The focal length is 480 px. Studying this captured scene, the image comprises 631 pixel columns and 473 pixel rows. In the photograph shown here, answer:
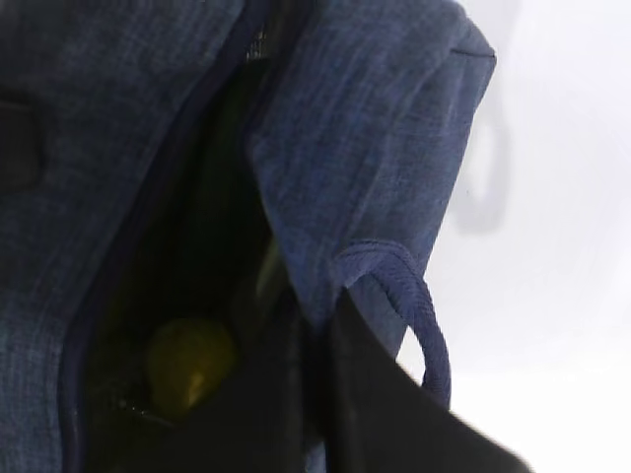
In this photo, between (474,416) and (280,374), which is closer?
(280,374)

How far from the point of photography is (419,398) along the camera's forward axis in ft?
0.240

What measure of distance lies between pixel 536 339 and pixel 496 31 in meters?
0.195

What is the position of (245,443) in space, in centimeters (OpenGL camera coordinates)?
(-0.9, -2.8, -6.0)

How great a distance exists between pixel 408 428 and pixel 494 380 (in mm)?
283

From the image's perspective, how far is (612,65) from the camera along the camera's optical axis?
0.955ft

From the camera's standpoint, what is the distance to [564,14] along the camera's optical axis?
29.4 centimetres

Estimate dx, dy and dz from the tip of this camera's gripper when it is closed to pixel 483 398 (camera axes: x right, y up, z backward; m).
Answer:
(0.110, -0.092, -0.197)

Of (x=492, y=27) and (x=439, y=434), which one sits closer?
(x=439, y=434)

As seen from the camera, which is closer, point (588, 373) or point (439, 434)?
point (439, 434)

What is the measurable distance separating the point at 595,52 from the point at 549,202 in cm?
9.3

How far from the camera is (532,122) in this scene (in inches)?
11.88

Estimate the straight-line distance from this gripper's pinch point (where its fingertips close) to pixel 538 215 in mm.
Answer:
232

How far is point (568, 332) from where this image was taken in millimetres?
307

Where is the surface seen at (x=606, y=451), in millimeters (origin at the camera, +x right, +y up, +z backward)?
(182, -147, -306)

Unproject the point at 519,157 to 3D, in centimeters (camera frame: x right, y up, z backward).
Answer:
(12.6, 3.8, -30.4)

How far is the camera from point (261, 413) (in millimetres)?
68

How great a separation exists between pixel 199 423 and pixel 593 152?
303 mm

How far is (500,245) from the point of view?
12.20 inches

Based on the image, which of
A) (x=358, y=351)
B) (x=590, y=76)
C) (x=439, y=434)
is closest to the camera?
(x=439, y=434)

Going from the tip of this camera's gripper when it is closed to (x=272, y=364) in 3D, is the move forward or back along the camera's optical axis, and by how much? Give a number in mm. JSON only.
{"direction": "back", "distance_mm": 39}

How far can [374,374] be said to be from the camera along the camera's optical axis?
0.079m

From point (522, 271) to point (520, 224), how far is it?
0.030 metres

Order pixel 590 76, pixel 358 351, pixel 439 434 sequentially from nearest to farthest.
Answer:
pixel 439 434 → pixel 358 351 → pixel 590 76

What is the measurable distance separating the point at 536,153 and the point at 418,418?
274mm

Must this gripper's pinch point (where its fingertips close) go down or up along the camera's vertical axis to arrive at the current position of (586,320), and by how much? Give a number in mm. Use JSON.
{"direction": "down", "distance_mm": 38}

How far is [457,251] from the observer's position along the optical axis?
1.032 feet
